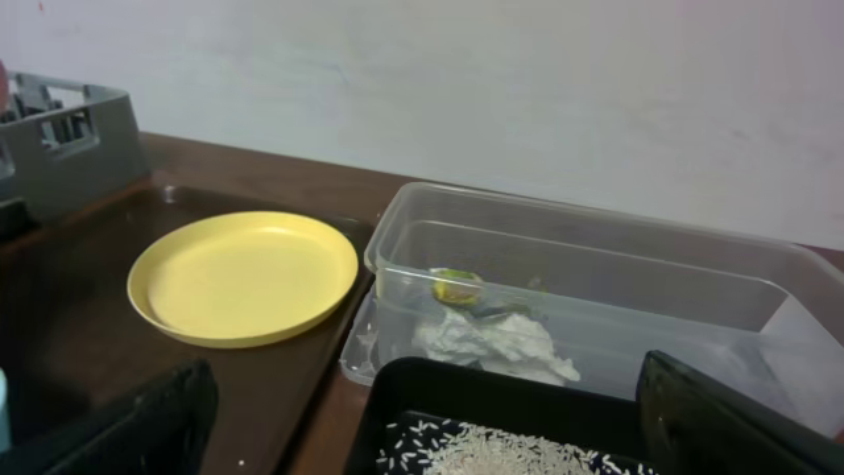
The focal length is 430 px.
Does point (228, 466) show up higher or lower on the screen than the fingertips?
lower

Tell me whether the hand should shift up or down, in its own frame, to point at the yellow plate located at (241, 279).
down

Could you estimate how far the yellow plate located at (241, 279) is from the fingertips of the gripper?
32.4 cm

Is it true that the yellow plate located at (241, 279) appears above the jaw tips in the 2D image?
yes

